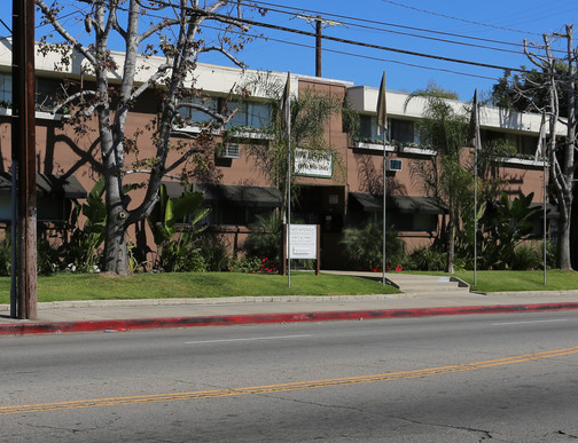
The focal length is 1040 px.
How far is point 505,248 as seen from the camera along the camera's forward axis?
44076 millimetres

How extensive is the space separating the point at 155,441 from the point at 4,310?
14102 mm

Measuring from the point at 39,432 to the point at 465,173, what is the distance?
34266 mm

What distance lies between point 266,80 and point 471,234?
12.5 meters

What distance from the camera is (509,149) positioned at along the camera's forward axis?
44.4m

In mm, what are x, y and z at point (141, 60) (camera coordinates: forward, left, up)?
(31674, 4544, 4996)

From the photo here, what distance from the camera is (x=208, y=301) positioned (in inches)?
1028

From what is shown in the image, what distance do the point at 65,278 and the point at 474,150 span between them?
786 inches

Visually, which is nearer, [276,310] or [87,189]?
[276,310]

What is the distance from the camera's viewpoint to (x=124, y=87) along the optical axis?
1138 inches

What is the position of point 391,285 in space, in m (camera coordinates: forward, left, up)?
(33.22, -3.22, -2.02)

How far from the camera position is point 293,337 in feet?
59.4

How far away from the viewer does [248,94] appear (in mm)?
33031

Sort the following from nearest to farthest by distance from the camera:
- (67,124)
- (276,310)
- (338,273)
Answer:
(276,310) → (67,124) → (338,273)

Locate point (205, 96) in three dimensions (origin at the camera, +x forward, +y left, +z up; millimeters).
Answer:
(33419, 2692, 4052)

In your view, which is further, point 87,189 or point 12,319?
point 87,189

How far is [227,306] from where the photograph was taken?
25.8 metres

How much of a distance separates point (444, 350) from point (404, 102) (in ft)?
89.0

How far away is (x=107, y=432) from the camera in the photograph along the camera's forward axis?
8.56 meters

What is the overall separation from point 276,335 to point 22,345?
15.1ft

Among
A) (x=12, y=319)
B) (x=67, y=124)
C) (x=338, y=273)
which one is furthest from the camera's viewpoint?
(x=338, y=273)

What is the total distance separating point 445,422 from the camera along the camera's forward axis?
957cm

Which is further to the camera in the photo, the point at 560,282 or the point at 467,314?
the point at 560,282
